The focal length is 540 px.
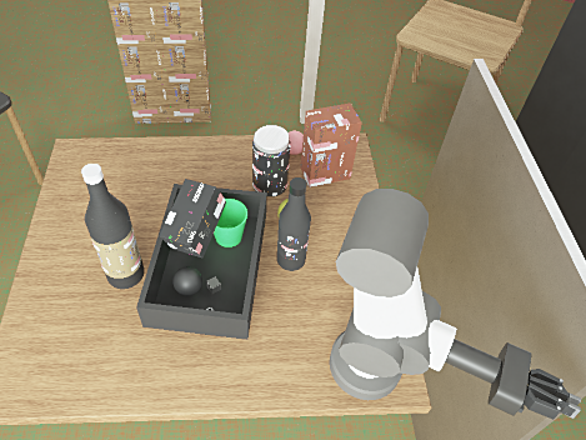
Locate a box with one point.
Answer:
[193,218]

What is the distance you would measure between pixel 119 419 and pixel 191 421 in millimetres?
868

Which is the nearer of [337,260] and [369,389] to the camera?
[337,260]

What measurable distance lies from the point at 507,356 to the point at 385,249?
35.4 cm

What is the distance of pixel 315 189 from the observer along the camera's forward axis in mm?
1244

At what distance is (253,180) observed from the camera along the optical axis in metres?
1.213

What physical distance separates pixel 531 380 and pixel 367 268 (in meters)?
0.367

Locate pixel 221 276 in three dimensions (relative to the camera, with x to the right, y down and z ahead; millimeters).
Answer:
(-145, 114, 1078)

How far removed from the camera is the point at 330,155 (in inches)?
46.62

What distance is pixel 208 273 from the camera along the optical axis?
1.082 meters

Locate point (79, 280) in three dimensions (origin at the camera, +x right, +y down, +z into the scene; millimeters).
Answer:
(-430, 122, 1055)

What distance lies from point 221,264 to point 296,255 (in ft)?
0.521

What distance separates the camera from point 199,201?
1.003 m

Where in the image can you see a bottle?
[294,228]

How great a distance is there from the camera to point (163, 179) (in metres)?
1.237

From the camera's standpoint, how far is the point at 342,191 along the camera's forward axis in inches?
48.97

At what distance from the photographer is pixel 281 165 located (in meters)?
1.146
